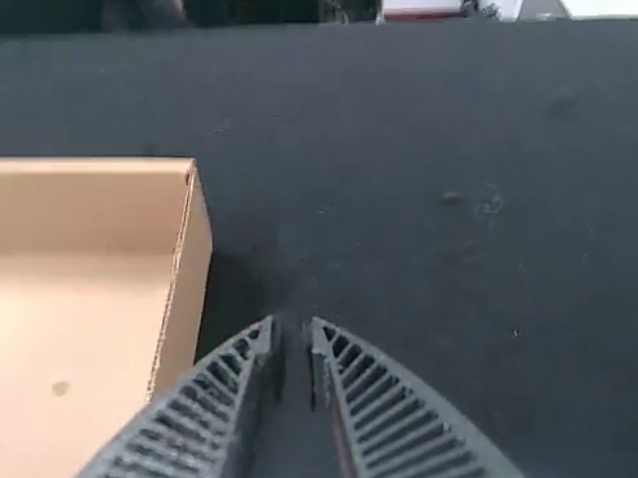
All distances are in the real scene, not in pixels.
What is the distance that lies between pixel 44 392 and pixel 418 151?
0.196 meters

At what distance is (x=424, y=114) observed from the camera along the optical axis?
0.309 metres

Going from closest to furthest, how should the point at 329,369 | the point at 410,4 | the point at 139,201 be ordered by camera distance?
the point at 329,369, the point at 139,201, the point at 410,4

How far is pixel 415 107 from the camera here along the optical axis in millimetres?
312

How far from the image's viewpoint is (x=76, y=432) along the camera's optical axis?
0.211m

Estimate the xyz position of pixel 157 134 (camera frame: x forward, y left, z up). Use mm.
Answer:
(308, 84, 54)

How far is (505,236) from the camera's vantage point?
0.841 ft

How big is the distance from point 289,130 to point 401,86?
0.070 metres

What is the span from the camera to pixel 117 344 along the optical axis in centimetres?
23.3

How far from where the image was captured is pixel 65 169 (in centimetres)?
23.0

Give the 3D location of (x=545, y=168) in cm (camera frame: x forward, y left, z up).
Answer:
(28.0, -10.9, 3.4)

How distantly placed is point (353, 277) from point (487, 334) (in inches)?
2.30

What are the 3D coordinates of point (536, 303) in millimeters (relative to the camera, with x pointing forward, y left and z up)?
(234, -88, -26)

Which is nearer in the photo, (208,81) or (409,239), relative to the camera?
(409,239)

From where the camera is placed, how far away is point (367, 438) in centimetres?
9.5

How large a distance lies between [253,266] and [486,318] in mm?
99

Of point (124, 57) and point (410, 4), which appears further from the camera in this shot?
point (410, 4)

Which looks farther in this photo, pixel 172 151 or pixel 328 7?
pixel 328 7

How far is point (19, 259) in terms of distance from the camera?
261 mm

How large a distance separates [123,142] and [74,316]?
104mm

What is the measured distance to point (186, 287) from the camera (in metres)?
0.213

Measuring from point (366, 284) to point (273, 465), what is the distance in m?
0.081

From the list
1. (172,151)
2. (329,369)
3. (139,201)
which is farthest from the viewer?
(172,151)
